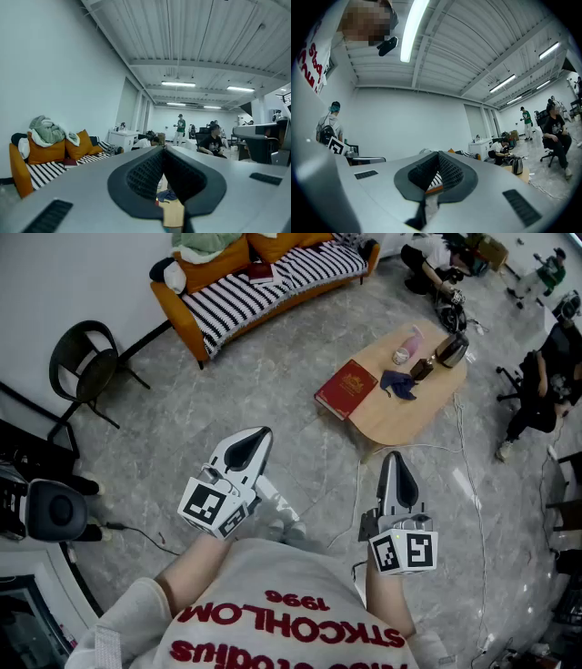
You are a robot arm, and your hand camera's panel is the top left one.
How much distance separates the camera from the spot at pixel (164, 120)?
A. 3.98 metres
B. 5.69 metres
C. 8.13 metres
B. 5.69 metres
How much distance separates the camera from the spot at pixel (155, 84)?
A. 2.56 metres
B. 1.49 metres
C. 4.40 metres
C. 4.40 metres
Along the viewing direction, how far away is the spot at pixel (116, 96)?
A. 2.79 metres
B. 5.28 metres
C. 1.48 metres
A. 2.79 metres
